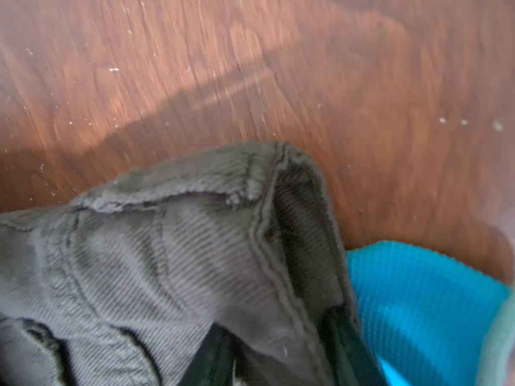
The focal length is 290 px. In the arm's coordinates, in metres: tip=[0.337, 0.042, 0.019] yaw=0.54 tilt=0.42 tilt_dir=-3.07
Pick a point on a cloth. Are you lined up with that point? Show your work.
Cloth: pixel (91, 287)
Spot straight below the gripper: (279, 325)
Offset right in the picture ≈ -0.060 m
Offset up in the picture ≈ 0.011 m
Picture right, in the arm's axes = (cos(yaw), sin(yaw)) = (cos(0.54), sin(0.54)) = (0.858, 0.514)
Picture up, in the arm's axes = (-sin(yaw), cos(yaw)) = (-0.514, 0.858)
Move = offset right × picture right + offset up × picture up = -0.060 × (0.858, 0.514) + 0.011 × (-0.514, 0.858) = (-0.057, -0.021) m
New position = tip + move = (0.337, 0.042) + (-0.057, -0.021) = (0.280, 0.021) m
Distance to move = √((-0.057)² + (-0.021)²) = 0.061 m
Lined up (within 0.02 m)? 0.061 ≥ 0.02, so no
